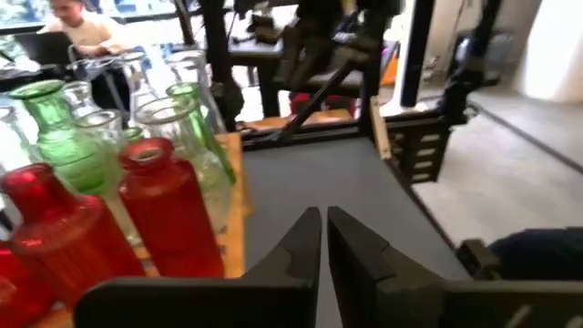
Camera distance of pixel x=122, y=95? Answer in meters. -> Around 2.176 meters
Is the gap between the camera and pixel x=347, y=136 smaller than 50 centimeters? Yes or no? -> No
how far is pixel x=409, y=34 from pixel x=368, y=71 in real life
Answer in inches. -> Around 57.0 inches
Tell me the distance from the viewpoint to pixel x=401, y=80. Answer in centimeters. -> Around 205.3 centimeters
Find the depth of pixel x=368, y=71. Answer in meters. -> Around 0.677 meters
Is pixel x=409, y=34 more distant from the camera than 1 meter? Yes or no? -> Yes
